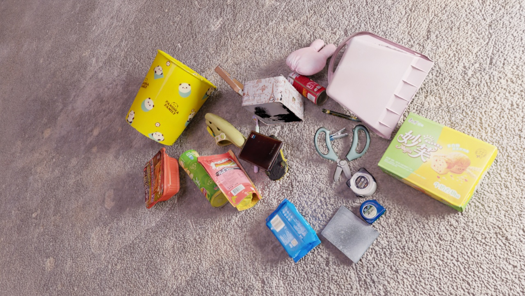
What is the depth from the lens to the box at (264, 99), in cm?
112.6
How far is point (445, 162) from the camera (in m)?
0.854
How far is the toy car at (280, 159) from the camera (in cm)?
111.4
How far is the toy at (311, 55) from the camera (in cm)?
113.9
